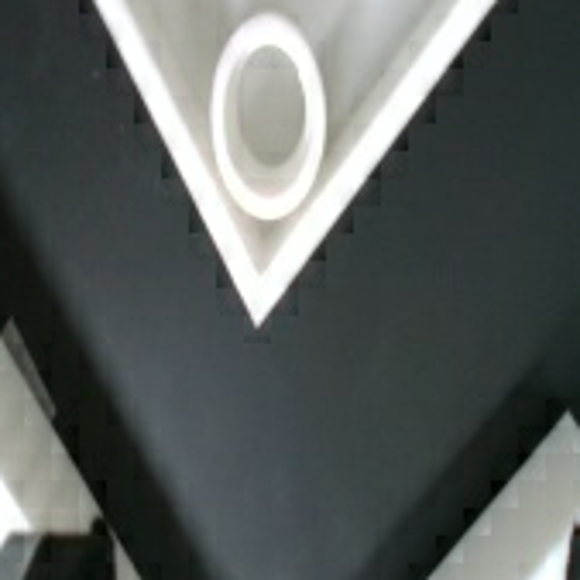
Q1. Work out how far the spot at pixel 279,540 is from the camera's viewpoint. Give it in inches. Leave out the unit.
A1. 8.3

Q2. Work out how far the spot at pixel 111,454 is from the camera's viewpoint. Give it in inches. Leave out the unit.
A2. 8.0

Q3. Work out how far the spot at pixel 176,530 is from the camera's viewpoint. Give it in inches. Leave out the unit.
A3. 8.2

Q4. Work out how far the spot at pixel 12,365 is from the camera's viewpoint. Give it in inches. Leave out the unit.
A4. 7.4

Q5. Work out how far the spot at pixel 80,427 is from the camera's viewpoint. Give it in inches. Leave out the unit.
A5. 7.9

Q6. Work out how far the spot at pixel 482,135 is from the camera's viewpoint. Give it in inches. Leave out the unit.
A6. 7.3

